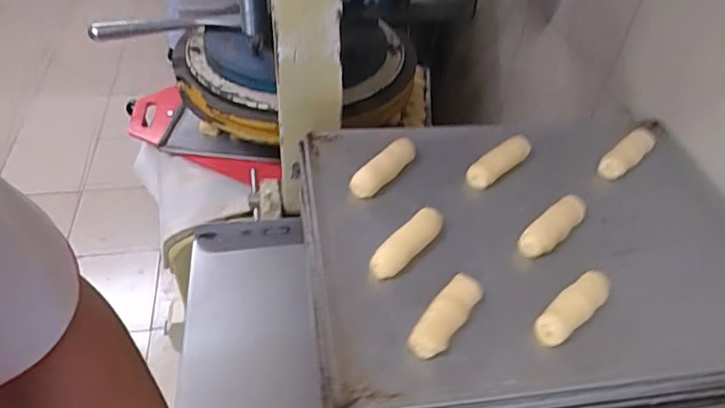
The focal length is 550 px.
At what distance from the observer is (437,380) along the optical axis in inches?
17.40

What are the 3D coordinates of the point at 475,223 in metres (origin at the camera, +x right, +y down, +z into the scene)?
(0.117, 0.020, 0.567)

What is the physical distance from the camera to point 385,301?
492mm

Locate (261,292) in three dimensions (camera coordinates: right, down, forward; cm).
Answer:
(-12.5, 11.0, 67.9)

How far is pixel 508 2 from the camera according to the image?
3.753 feet

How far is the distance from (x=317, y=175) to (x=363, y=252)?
117mm

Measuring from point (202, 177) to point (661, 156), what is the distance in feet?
2.21

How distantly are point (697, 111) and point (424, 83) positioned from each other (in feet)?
1.75

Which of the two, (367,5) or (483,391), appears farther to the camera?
(367,5)

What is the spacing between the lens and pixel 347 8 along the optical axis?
2.870 ft

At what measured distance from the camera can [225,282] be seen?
695 millimetres

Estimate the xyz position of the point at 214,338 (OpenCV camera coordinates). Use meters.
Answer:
(-0.174, 0.158, 0.642)

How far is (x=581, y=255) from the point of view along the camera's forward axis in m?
0.54

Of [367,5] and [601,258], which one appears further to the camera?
[367,5]

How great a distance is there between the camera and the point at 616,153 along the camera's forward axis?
63.8cm

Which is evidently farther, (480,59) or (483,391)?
(480,59)

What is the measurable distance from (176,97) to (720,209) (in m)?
0.84

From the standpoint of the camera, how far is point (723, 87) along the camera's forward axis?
0.61 metres

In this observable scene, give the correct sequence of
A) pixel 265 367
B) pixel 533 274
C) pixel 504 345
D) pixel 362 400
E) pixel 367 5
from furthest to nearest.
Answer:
pixel 367 5
pixel 265 367
pixel 533 274
pixel 504 345
pixel 362 400

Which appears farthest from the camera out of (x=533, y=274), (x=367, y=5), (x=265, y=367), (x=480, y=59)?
(x=480, y=59)

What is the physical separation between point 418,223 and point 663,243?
0.26 meters

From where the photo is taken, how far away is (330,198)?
0.56 metres

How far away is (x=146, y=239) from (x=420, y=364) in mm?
1667
